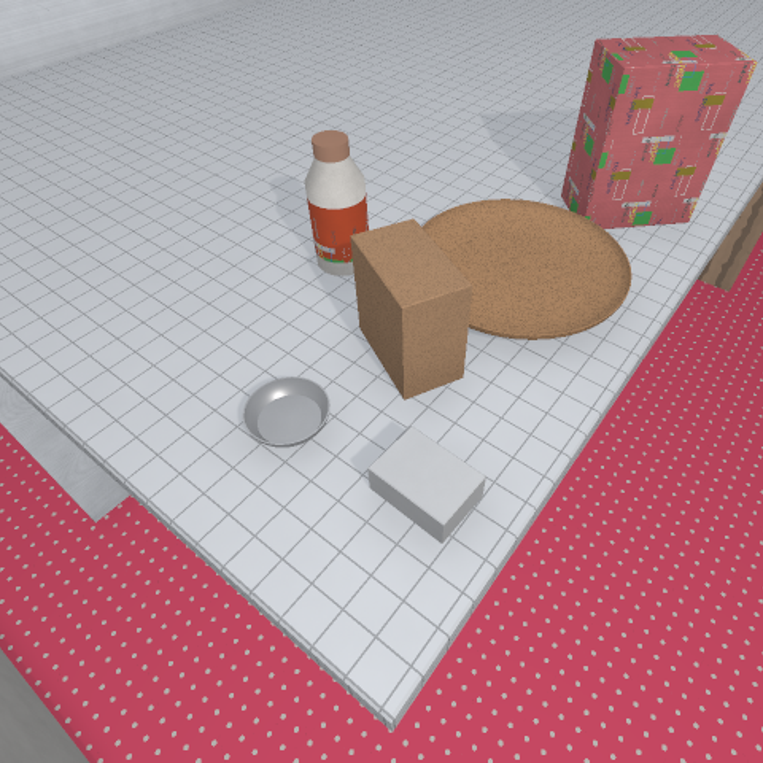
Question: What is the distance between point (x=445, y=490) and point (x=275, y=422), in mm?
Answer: 142

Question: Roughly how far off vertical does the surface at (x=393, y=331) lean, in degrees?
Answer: 0

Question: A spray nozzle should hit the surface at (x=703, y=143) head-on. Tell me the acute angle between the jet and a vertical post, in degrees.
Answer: 90

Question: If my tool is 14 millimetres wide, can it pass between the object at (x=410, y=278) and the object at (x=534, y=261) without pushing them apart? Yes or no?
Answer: No

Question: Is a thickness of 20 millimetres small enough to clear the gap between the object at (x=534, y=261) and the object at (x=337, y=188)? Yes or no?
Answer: Yes

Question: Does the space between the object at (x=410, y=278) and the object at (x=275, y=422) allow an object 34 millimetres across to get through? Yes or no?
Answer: Yes

